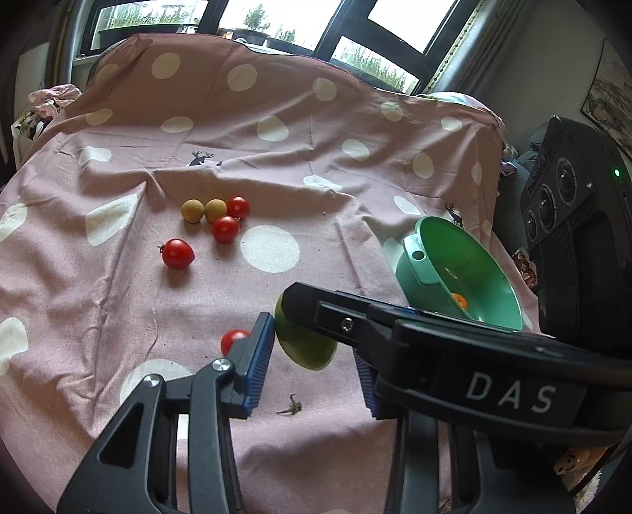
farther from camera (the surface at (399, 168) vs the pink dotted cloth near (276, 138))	The surface at (399, 168).
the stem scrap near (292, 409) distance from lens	6.3 inches.
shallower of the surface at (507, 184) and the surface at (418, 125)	The surface at (418, 125).
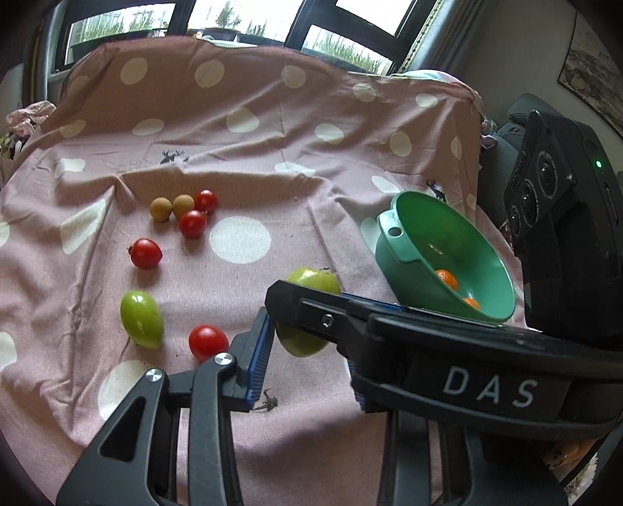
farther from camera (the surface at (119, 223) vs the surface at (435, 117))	The surface at (435, 117).
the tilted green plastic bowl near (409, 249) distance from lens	7.9 inches.
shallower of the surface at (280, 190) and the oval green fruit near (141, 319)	The oval green fruit near (141, 319).
